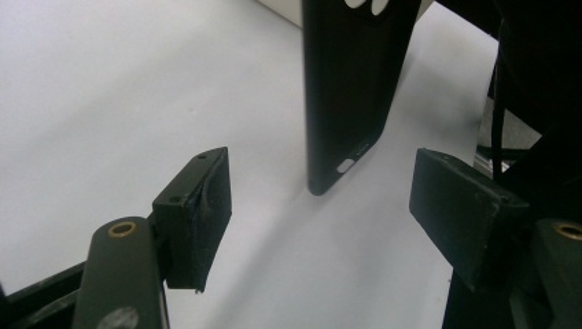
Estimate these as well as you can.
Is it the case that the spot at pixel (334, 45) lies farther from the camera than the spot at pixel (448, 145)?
nope
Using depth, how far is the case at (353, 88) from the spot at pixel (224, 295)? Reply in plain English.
Straight-line distance, the case at (353, 88) to the spot at pixel (224, 295): 5.7 in.
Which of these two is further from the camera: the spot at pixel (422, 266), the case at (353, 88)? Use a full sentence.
Of the spot at pixel (422, 266) and the case at (353, 88), the more remote from the camera is the spot at pixel (422, 266).
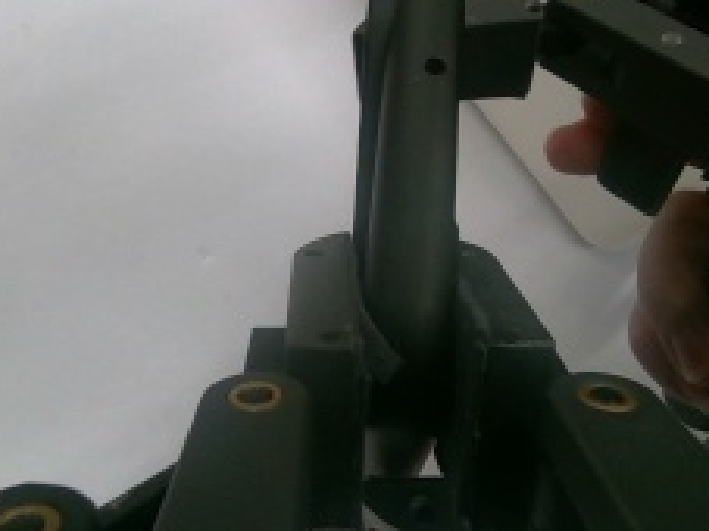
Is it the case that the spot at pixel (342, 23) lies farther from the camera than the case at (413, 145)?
yep
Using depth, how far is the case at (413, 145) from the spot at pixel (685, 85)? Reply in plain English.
Straight-line distance, the case at (413, 145) to the spot at pixel (685, 85): 3.1 in.
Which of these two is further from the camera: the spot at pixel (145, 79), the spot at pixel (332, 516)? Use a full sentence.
Of the spot at pixel (145, 79) and the spot at pixel (332, 516), the more remote from the camera is the spot at pixel (145, 79).
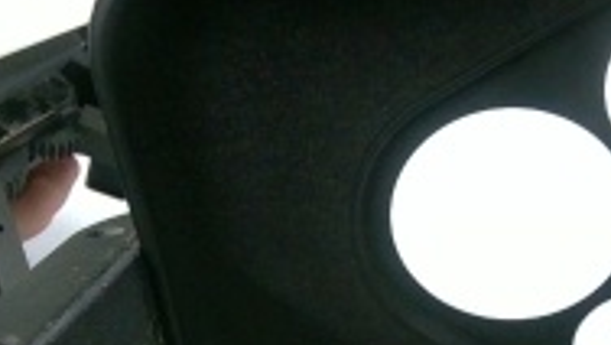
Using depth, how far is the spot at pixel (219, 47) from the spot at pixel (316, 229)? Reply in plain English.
Straight-line distance, the spot at pixel (219, 47) to the spot at pixel (316, 229): 0.9 in.
